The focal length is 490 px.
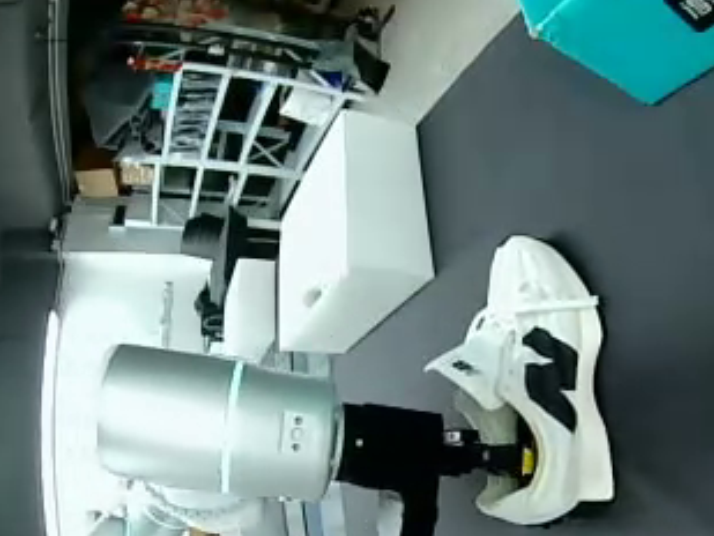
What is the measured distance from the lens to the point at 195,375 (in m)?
0.321

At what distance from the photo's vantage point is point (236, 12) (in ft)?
11.610

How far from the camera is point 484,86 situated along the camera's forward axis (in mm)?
672

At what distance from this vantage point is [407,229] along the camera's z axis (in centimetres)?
73.0

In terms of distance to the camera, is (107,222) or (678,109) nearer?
(678,109)

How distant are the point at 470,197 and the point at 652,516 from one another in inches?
18.57

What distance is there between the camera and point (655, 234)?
37.4 centimetres

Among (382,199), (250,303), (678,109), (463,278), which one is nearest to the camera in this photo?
(678,109)

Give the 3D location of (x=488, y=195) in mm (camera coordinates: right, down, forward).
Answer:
(167, -99, 620)

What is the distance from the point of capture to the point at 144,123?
3.558 m

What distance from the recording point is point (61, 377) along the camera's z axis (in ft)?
13.740

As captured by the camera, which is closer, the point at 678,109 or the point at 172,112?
the point at 678,109

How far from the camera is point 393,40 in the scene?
10.728ft

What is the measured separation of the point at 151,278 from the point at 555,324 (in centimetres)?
501.7

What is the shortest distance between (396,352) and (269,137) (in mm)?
4166

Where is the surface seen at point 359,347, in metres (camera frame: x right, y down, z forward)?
(0.004, 0.156, 0.952)

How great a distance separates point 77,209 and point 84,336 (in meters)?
1.497

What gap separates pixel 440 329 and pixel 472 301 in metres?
0.082

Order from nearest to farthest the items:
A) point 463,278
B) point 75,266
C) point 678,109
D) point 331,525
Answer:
1. point 678,109
2. point 463,278
3. point 331,525
4. point 75,266

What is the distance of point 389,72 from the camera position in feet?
10.589

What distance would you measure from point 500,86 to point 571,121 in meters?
0.170

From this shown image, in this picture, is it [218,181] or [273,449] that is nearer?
[273,449]

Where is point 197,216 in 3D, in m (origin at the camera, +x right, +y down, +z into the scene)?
(-1.662, -0.597, 4.870)
